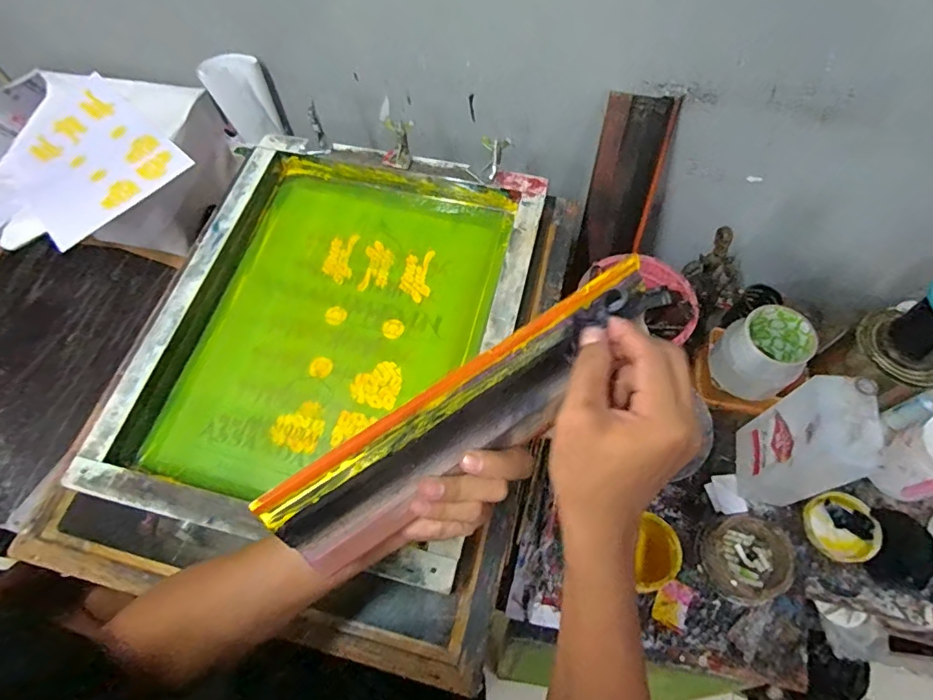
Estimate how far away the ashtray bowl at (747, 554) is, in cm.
60.5
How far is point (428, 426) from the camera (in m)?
0.304
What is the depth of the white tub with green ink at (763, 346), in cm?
64.9
